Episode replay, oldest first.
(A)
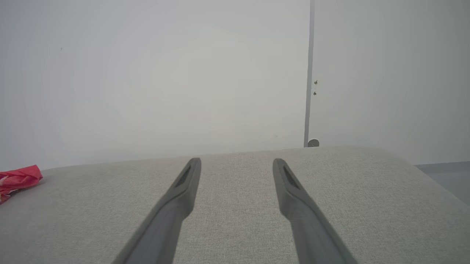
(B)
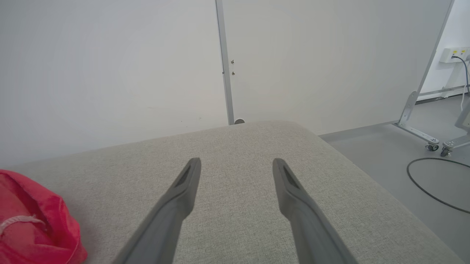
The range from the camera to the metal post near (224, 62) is 58.7 centimetres.
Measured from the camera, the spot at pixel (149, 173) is 30.7 centimetres away.
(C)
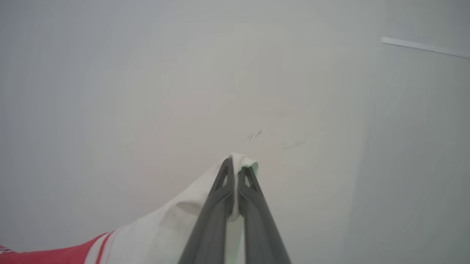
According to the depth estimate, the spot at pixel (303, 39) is 42.3 centimetres from the camera.
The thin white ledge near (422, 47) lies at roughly 41.8 centimetres from the camera.
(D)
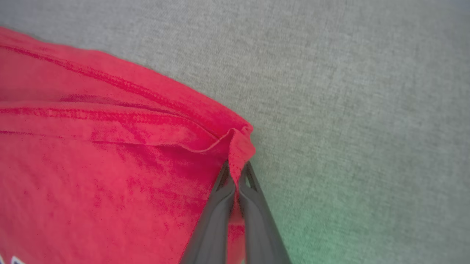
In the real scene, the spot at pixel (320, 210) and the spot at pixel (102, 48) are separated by 17.6 centimetres, point to point.
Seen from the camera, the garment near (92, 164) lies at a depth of 11.5 centimetres.
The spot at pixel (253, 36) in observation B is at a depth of 58.0 centimetres.
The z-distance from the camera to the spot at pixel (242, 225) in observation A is 26.4 centimetres.
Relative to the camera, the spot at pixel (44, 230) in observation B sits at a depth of 17.7 centimetres.
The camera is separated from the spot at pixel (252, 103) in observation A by 60.7 centimetres.
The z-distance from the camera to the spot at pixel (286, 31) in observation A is 51.6 centimetres.
